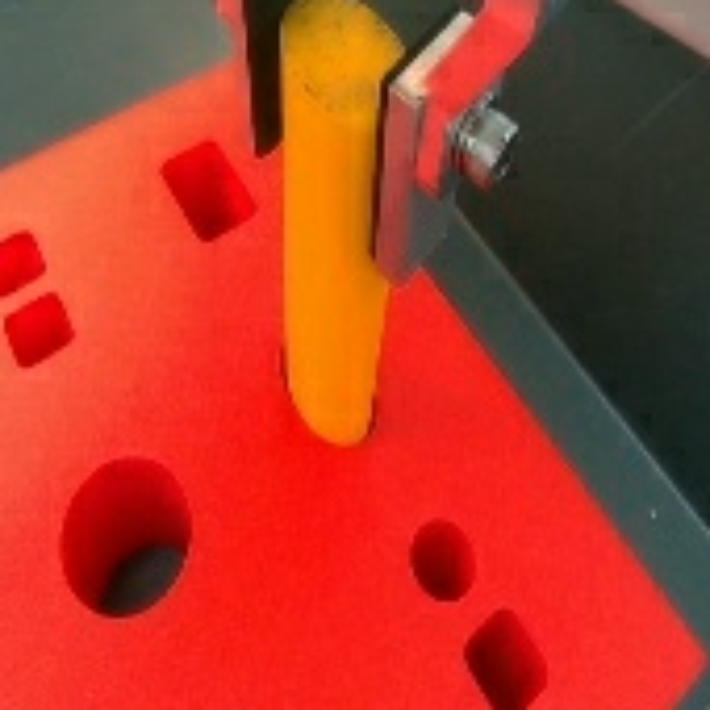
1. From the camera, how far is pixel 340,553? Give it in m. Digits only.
0.183
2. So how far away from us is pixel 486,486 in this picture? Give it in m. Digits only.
0.196
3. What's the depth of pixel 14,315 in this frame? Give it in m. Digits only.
0.203
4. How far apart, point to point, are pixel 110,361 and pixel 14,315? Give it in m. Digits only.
0.036
